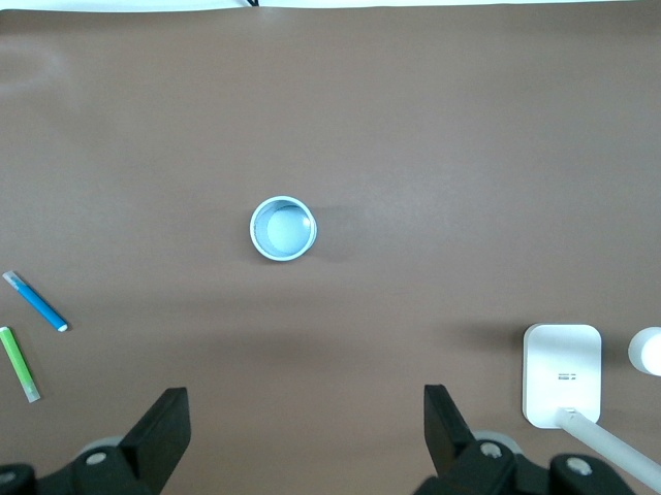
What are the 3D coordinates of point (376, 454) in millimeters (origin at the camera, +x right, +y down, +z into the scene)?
(71, 339, 655)

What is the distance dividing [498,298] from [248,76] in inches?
21.28

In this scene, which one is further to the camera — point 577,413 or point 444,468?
point 577,413

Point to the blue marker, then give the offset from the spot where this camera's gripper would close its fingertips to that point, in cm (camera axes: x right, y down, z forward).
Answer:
[37, 300], offset (-47.0, 2.4, 48.0)

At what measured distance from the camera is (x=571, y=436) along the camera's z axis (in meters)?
0.65

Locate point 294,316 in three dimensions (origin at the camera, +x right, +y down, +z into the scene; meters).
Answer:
(-0.062, 0.109, 0.651)

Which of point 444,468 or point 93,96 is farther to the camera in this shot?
point 93,96

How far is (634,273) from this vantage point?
64.1 centimetres

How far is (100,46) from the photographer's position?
644 millimetres

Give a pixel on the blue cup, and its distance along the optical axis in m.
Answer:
[283,228], 0.639 m

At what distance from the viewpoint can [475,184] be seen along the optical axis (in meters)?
0.64

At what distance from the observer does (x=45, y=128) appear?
648 mm

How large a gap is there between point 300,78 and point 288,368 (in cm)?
47.1

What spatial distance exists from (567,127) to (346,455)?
0.64 m

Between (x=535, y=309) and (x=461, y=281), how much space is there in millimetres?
130

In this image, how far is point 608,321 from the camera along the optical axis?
643 mm

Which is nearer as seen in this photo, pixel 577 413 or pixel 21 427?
pixel 577 413

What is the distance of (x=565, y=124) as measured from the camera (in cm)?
63.7

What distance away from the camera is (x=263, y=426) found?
0.66 m
